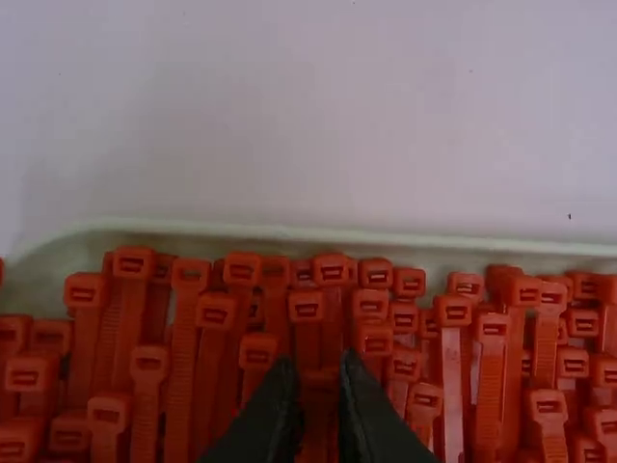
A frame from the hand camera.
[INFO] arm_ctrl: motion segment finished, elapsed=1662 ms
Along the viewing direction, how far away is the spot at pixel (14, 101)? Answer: 0.107 m
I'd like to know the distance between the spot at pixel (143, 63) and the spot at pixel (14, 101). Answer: 0.037 m
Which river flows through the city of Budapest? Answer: The Danube
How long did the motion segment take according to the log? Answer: The motion segment took 1662 ms.
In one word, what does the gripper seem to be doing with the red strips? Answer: Picking
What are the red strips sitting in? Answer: A pale container with a rim
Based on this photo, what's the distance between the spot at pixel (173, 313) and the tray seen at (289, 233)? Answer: 0.038 m
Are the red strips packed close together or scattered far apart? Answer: They are packed close together.
